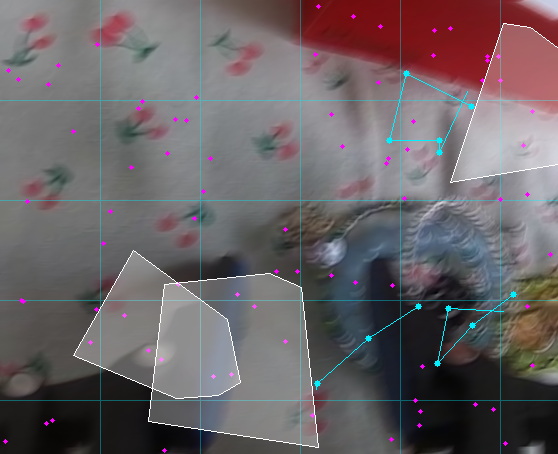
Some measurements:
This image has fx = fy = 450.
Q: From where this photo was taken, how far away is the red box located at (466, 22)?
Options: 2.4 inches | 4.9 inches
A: 4.9 inches
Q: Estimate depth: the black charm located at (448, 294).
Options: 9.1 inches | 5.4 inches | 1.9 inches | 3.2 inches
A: 5.4 inches
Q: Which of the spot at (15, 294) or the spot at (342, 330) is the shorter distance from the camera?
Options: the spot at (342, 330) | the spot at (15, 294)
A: the spot at (15, 294)
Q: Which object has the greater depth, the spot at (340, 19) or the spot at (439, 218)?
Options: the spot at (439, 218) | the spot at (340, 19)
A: the spot at (439, 218)
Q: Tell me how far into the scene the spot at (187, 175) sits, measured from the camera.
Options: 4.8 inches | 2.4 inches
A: 4.8 inches
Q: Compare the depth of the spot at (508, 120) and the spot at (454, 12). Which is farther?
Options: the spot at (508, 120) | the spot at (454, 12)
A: the spot at (508, 120)
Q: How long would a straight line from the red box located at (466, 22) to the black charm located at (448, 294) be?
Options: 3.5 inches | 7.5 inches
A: 3.5 inches
